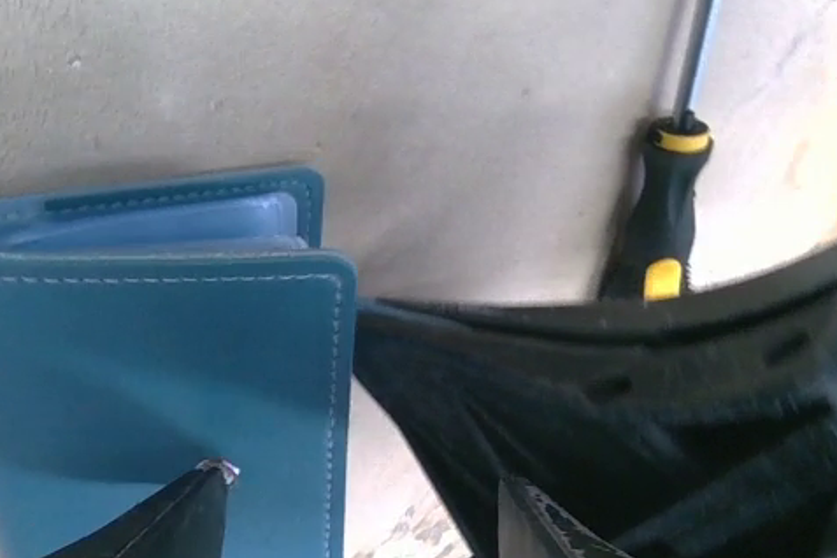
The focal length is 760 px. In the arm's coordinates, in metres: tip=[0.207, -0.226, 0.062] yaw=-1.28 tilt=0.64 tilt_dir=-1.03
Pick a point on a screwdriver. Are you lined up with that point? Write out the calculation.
Screwdriver: at (646, 271)
Going straight down, the gripper lands at: (349, 479)
Error right in the image ≈ 0.139 m
Error up in the image ≈ -0.021 m (measured in the arm's xy plane; from this camera angle, the point appears above the landing spot)
Image right, in the arm's axes = (cos(yaw), sin(yaw)) = (cos(-1.28), sin(-1.28)) = (0.287, -0.958)
Image up, in the arm's axes = (-sin(yaw), cos(yaw)) = (0.958, 0.287)
Move = error right * image right + error up * image up = 0.139 * (0.287, -0.958) + (-0.021) * (0.958, 0.287) = (0.020, -0.139) m
New position = tip + move = (0.207, -0.226) + (0.020, -0.139) = (0.227, -0.365) m
Length of the move = sqrt(0.020^2 + (-0.139)^2) = 0.140 m
Lined up (within 0.02 m)? 0.140 >= 0.02, so no
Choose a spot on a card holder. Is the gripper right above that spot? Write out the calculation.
Card holder: at (141, 309)
Going straight down, the gripper lands at: (349, 479)
Error right in the image ≈ -0.027 m
Error up in the image ≈ 0.043 m
Image right, in the arm's axes = (cos(yaw), sin(yaw)) = (cos(-1.28), sin(-1.28)) = (0.287, -0.958)
Image up, in the arm's axes = (-sin(yaw), cos(yaw)) = (0.958, 0.287)
Move = error right * image right + error up * image up = -0.027 * (0.287, -0.958) + 0.043 * (0.958, 0.287) = (0.033, 0.038) m
New position = tip + move = (0.207, -0.226) + (0.033, 0.038) = (0.240, -0.188) m
Length of the move = sqrt(0.033^2 + 0.038^2) = 0.050 m
Lined up (within 0.02 m)? 0.050 >= 0.02, so no
